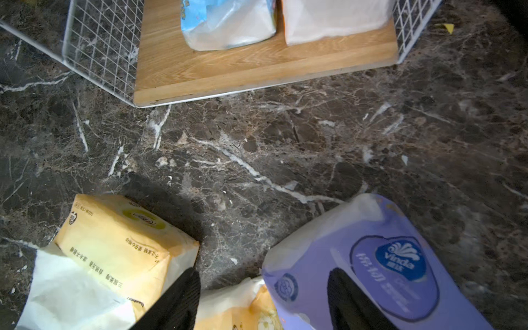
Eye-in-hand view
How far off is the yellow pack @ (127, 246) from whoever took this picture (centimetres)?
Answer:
15.6 centimetres
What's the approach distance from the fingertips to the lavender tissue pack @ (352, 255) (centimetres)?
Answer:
1.6 centimetres
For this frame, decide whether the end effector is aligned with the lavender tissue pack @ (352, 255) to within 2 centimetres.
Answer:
Nope
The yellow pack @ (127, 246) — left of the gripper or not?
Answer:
Yep
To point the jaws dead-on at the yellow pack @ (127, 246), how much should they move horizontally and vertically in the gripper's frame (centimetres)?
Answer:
Left 11.4 centimetres / down 3.6 centimetres
